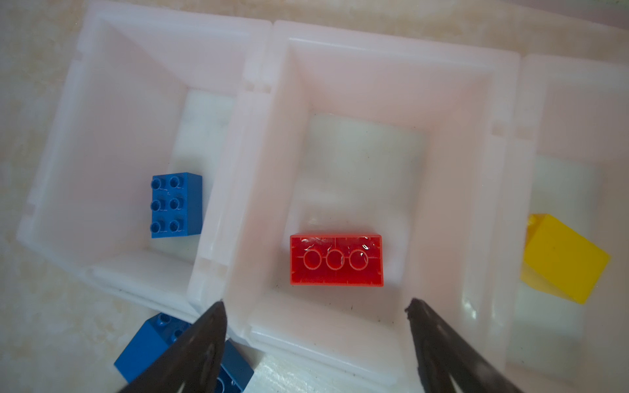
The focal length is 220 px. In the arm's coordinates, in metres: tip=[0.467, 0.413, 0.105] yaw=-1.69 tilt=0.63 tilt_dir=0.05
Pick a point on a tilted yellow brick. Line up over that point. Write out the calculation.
Tilted yellow brick: pixel (565, 258)
Spot straight below the gripper: (326, 284)
Error right in the picture ≈ 0.141 m
Error up in the picture ≈ 0.021 m
Picture right, in the arm's axes = (cos(yaw), sin(yaw)) = (cos(-1.69), sin(-1.69)) = (-0.119, -0.993)
Picture up, in the arm's axes = (-sin(yaw), cos(yaw)) = (0.993, -0.119)
Move = error right × picture right + error up × picture up = 0.141 × (-0.119, -0.993) + 0.021 × (0.993, -0.119) = (0.004, -0.143) m
Goal = tip + move = (0.467, 0.413) + (0.004, -0.143) = (0.471, 0.270) m
Length of the move = √(0.004² + (-0.143)²) = 0.143 m
Lined up already (within 0.02 m)? 0.143 ≥ 0.02, so no
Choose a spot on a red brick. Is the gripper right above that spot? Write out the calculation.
Red brick: pixel (336, 260)
Spot straight below the gripper: (326, 284)
Error right in the picture ≈ 0.007 m
Error up in the picture ≈ 0.015 m
Picture right, in the arm's axes = (cos(yaw), sin(yaw)) = (cos(-1.69), sin(-1.69)) = (-0.119, -0.993)
Picture up, in the arm's axes = (-sin(yaw), cos(yaw)) = (0.993, -0.119)
Move = error right × picture right + error up × picture up = 0.007 × (-0.119, -0.993) + 0.015 × (0.993, -0.119) = (0.014, -0.009) m
Goal = tip + move = (0.467, 0.413) + (0.014, -0.009) = (0.481, 0.404) m
Length of the move = √(0.014² + (-0.009)²) = 0.017 m
Lined up (within 0.02 m)? 0.017 < 0.02, so yes
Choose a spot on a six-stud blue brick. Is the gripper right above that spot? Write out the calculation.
Six-stud blue brick: pixel (177, 204)
Spot straight below the gripper: (326, 284)
Error right in the picture ≈ -0.118 m
Error up in the picture ≈ 0.051 m
Picture right, in the arm's axes = (cos(yaw), sin(yaw)) = (cos(-1.69), sin(-1.69)) = (-0.119, -0.993)
Picture up, in the arm's axes = (-sin(yaw), cos(yaw)) = (0.993, -0.119)
Move = error right × picture right + error up × picture up = -0.118 × (-0.119, -0.993) + 0.051 × (0.993, -0.119) = (0.065, 0.111) m
Goal = tip + move = (0.467, 0.413) + (0.065, 0.111) = (0.532, 0.524) m
Length of the move = √(0.065² + 0.111²) = 0.129 m
Lined up (within 0.02 m)? 0.129 ≥ 0.02, so no
